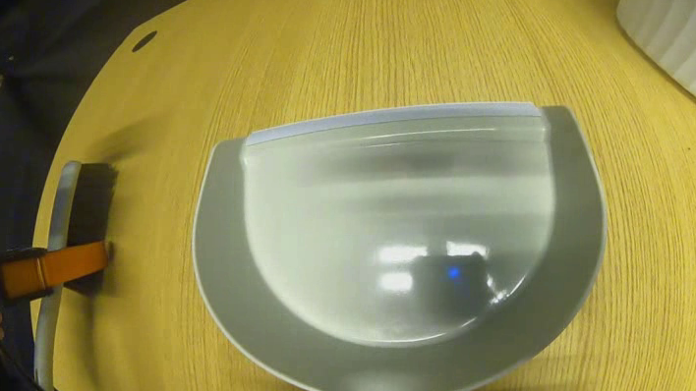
[INFO] farther one between the spot at pixel [397, 259] and the spot at pixel [290, 115]: The spot at pixel [290, 115].
[INFO] the spot at pixel [539, 101] z distance from camera: 6.3 inches.
[INFO] the spot at pixel [532, 385] camera range: 4.2 inches.
[INFO] the spot at pixel [411, 141] range from camera: 6.3 inches.
[INFO] the spot at pixel [510, 135] depth: 5.8 inches.
